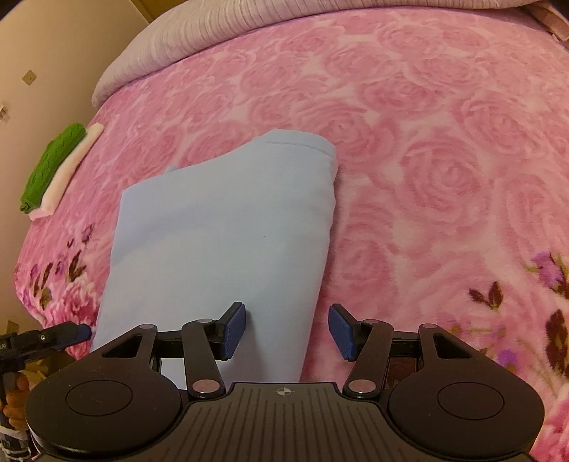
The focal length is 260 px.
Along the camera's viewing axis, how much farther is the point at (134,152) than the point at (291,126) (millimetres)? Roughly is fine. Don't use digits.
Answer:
One hundred forty-nine millimetres.
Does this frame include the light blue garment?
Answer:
Yep.
